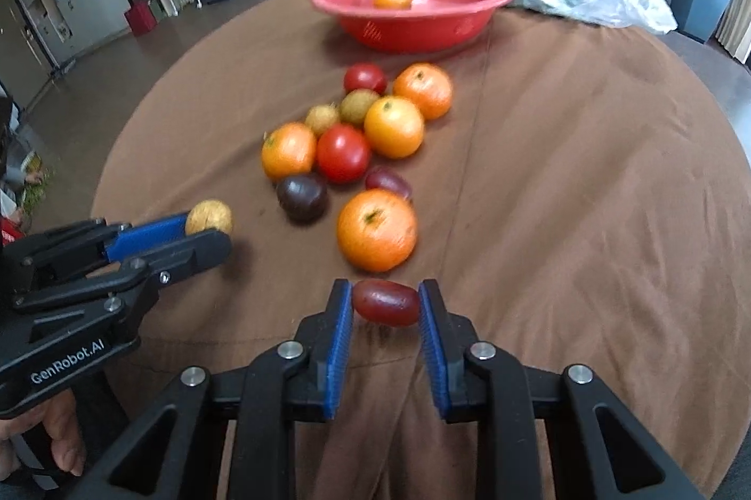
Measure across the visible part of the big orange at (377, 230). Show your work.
Actual span: about 3.8 cm
Edges: (337, 230), (417, 230)
Apparent span = 417 - 337 = 80 px
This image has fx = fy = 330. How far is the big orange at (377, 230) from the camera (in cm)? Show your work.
Distance from the camera = focal length * actual span / apparent span = 330 * 3.8 / 80 = 15.7 cm
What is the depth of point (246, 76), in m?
0.288
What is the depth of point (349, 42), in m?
0.293
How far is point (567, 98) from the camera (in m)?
0.220
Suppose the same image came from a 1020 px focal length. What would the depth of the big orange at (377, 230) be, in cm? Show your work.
Distance from the camera = focal length * actual span / apparent span = 1020 * 3.8 / 80 = 48.5 cm
